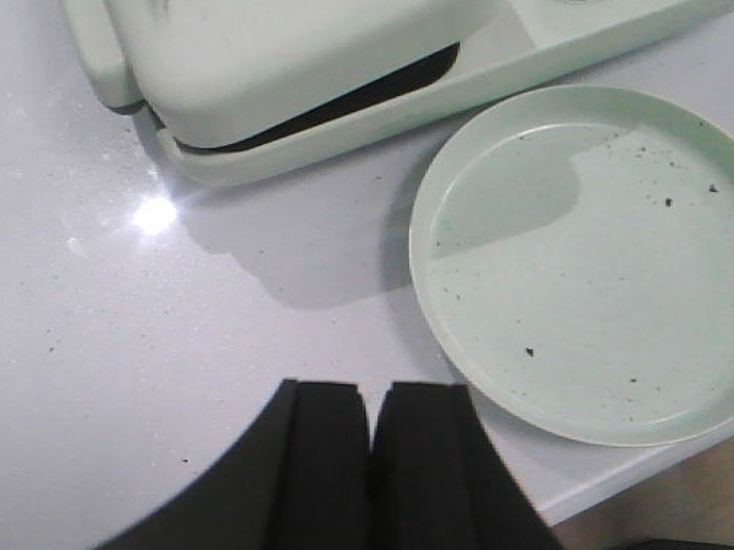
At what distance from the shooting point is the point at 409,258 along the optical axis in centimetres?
34.4

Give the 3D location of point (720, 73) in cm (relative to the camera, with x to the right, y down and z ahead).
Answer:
(19.8, -11.3, 40.4)

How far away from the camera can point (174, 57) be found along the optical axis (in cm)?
28.5

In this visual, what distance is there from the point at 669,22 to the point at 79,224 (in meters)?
0.318

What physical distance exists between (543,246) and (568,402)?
0.080 m

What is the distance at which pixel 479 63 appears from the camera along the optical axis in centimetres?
33.7

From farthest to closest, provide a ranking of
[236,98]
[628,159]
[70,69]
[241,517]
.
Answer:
1. [70,69]
2. [628,159]
3. [236,98]
4. [241,517]

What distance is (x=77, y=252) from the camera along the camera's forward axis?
1.213 ft

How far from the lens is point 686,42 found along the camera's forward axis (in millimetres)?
412

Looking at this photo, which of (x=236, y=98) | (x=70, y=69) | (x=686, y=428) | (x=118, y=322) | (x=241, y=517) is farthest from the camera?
(x=70, y=69)

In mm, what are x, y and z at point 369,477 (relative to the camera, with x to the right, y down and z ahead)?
(0, 26, 92)

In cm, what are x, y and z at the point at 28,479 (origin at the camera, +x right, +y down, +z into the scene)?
(-15.3, 9.2, 32.9)

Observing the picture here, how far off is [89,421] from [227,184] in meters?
0.128

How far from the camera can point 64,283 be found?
36.4 cm

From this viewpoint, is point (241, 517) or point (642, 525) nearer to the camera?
point (241, 517)

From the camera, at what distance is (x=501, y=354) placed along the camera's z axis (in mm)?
344

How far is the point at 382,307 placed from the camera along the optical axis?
35.7 cm

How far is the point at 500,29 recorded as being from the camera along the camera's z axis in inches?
13.51

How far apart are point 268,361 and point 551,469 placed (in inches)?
5.55

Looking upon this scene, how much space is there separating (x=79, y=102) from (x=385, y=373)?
0.228 m

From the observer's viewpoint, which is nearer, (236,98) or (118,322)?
(236,98)

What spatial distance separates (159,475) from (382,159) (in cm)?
19.4

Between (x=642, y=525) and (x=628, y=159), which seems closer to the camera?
(x=628, y=159)
